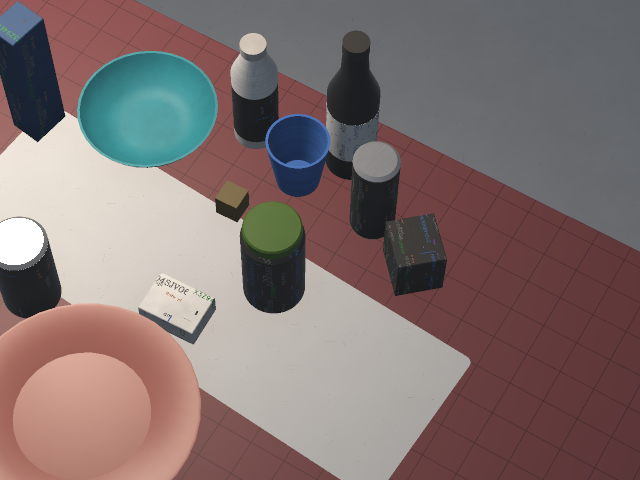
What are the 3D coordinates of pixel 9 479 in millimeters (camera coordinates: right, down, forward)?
(-328, 253, 1691)

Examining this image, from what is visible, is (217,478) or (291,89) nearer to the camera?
(217,478)

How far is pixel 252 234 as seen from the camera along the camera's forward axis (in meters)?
1.70

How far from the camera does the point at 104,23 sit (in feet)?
6.58

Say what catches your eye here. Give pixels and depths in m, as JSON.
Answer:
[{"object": "box", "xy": [414, 254], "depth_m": 1.770}, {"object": "bottle", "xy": [351, 105], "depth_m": 1.769}]

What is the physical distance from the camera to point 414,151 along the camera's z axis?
1.92 m

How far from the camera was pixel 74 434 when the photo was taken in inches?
67.97

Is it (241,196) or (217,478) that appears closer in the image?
(217,478)

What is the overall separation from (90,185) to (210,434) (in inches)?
13.80

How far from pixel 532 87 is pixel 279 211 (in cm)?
112.5

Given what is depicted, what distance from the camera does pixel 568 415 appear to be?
1749 mm

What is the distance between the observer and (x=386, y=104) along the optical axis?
2713 mm

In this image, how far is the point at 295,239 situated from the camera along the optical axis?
1694 millimetres

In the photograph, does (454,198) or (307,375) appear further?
(454,198)

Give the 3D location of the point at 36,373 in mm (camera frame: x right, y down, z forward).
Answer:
(-312, 147, 1762)

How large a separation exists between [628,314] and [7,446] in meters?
0.70

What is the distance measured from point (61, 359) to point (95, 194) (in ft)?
0.71

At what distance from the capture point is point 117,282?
1824 millimetres
